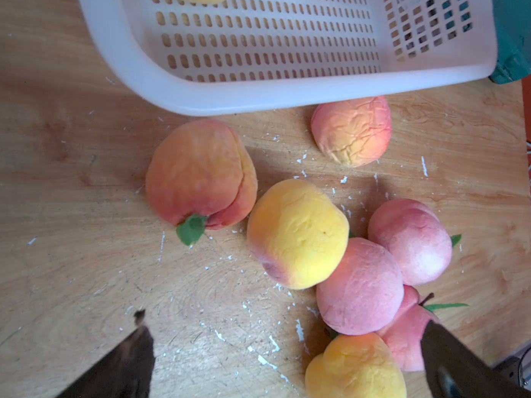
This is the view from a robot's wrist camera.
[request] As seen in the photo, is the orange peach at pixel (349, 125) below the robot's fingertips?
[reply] No.
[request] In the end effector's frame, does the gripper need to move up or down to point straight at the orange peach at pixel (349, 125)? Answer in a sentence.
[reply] In gripper coordinates, the vertical direction toward the orange peach at pixel (349, 125) is up.
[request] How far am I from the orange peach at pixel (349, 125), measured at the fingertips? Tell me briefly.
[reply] 18 cm.
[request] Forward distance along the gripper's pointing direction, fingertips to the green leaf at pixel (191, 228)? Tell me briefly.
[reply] Looks like 8 cm.
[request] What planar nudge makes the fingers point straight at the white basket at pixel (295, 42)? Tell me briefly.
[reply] 2 cm right and 10 cm up in the gripper's frame.
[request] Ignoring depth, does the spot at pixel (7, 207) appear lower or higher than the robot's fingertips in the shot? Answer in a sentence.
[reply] In the shot, the spot at pixel (7, 207) appears higher than the robot's fingertips.
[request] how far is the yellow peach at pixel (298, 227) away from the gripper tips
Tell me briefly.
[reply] My estimate: 9 cm.
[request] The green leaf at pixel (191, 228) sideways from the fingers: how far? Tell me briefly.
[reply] 6 cm left or so.
